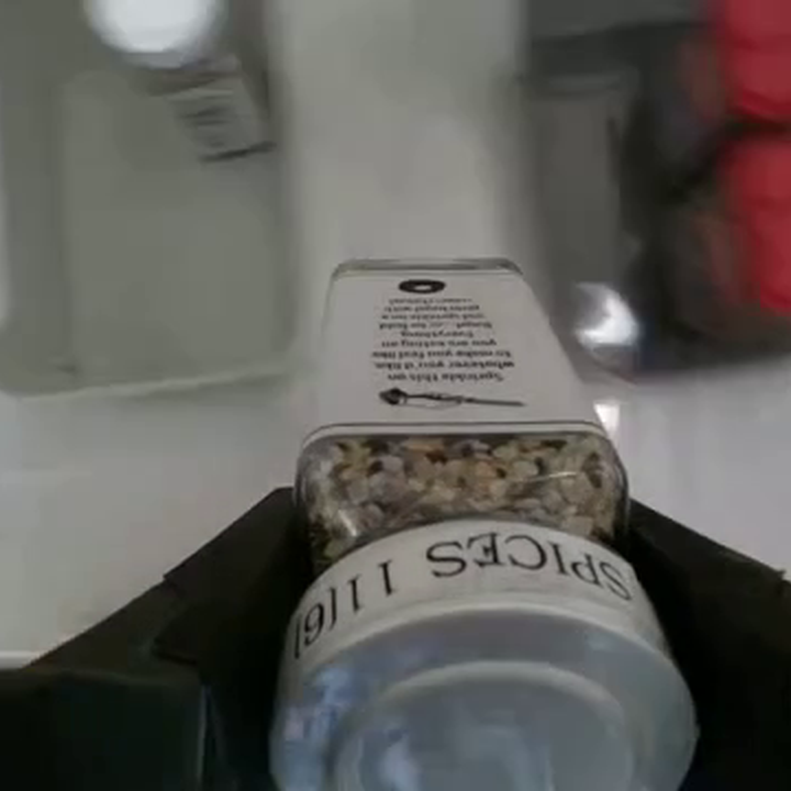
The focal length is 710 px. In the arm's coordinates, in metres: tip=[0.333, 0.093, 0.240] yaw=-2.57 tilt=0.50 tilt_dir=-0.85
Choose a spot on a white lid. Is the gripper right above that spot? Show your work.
White lid: at (484, 682)
Going straight down, the gripper lands at: (450, 519)
Gap right in the image ~ 0.003 m
Gap up in the image ~ -0.015 m
Image right, in the arm's axes = (cos(yaw), sin(yaw)) = (cos(-2.57), sin(-2.57)) = (-0.841, -0.541)
Image up, in the arm's axes = (-sin(yaw), cos(yaw)) = (0.541, -0.841)
Move = gap right * image right + gap up * image up = 0.003 * (-0.841, -0.541) + (-0.015) * (0.541, -0.841) = (-0.011, 0.011) m
Target = tip + move = (0.333, 0.093) + (-0.011, 0.011) = (0.322, 0.104) m
Length of the move = sqrt((-0.011)**2 + 0.011**2) = 0.016 m
Lined up (within 0.02 m)? 0.016 < 0.02, so yes
